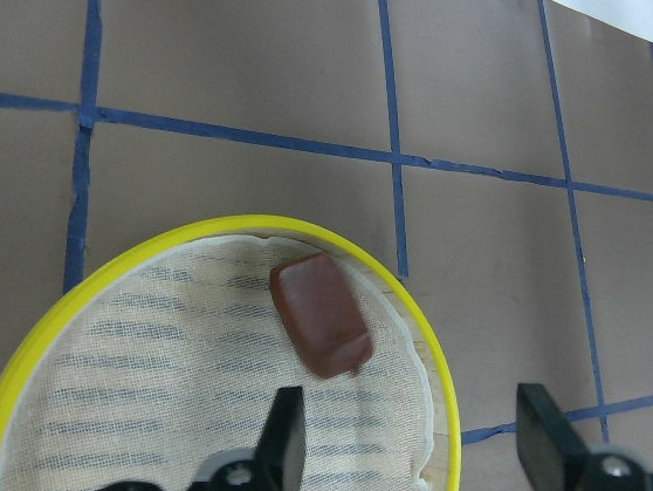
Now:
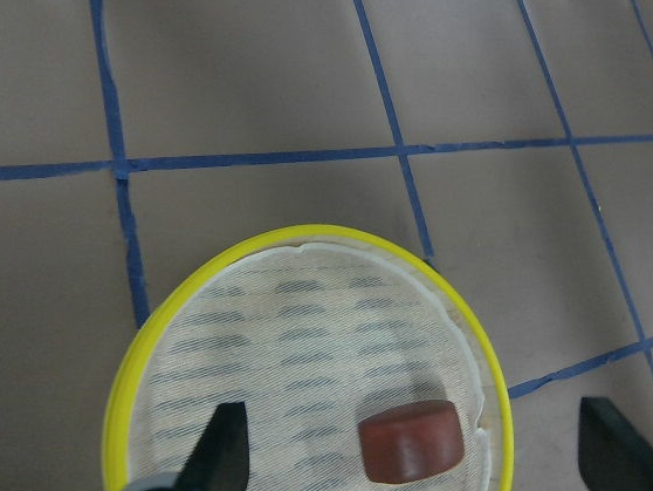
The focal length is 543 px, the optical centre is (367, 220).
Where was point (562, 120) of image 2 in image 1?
[564, 161]
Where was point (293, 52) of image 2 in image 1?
[302, 30]
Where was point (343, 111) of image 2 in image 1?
[343, 105]
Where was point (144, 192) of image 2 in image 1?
[107, 146]
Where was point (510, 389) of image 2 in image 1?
[462, 434]
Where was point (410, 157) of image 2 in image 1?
[404, 167]
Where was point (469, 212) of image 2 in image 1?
[453, 238]
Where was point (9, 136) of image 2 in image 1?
out of view
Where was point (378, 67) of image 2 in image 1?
[389, 66]
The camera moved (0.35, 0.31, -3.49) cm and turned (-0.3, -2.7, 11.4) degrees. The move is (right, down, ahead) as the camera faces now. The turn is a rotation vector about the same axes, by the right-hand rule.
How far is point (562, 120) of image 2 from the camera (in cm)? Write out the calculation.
Match in image 1: (564, 161)
Lens distortion: small
With the camera's turn undone = (564, 161) rotated by (0.3, 2.7, -11.4) degrees = (577, 116)
Disparity in x = 577 - 562 = 15 px
Pixels from centre = 577 - 367 = 210 px
Depth = (focal length * move right - pixels from centre * move ahead) / disparity = (543 * 0.35 - 210 * (-3.49)) / 15 = (190.05 - (-732.9)) / 15 = 922.95 / 15 = 61.5 cm
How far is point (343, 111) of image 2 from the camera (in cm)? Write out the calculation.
Match in image 1: (343, 105)
Lens distortion: small
With the camera's turn undone = (343, 105) rotated by (0.3, 2.7, -11.4) degrees = (346, 107)
Disparity in y = 107 - 111 = -4 px, too small to triangulate
Depth ≈ 49.3 cm
